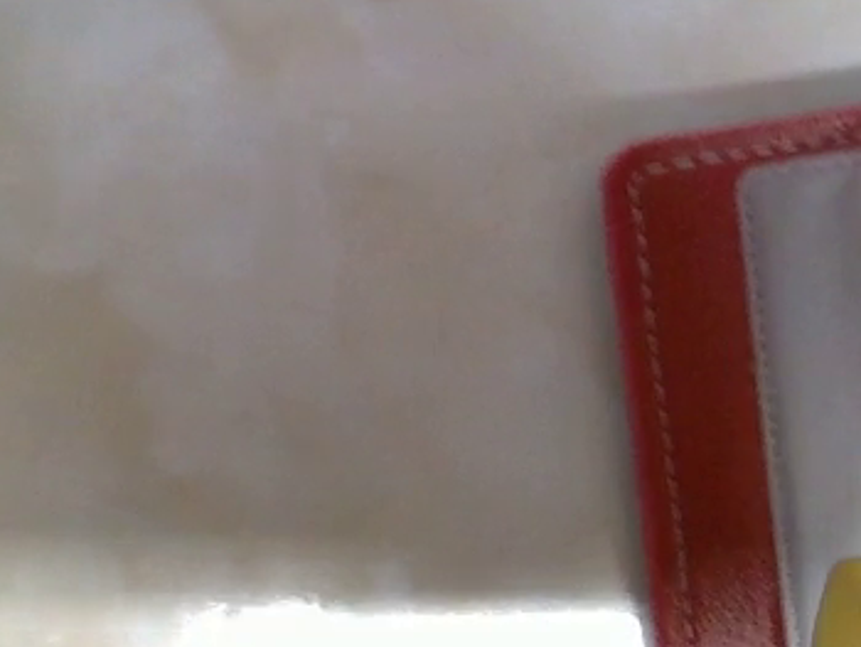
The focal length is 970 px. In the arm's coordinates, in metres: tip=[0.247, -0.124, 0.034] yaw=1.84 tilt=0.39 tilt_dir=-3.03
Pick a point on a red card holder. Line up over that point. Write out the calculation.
Red card holder: pixel (672, 190)
Spot straight below the gripper: (352, 513)
Gap right in the picture ≈ 0.038 m
Gap up in the picture ≈ 0.039 m
Picture right, in the arm's axes = (cos(yaw), sin(yaw)) = (cos(1.84), sin(1.84)) = (-0.266, 0.964)
Picture up, in the arm's axes = (-sin(yaw), cos(yaw)) = (-0.964, -0.266)
Move = gap right × picture right + gap up × picture up = 0.038 × (-0.266, 0.964) + 0.039 × (-0.964, -0.266) = (-0.048, 0.026) m
Goal = tip + move = (0.247, -0.124) + (-0.048, 0.026) = (0.199, -0.098) m
Length of the move = √((-0.048)² + 0.026²) = 0.055 m
Lined up before the move (within 0.02 m)? 0.055 ≥ 0.02, so no
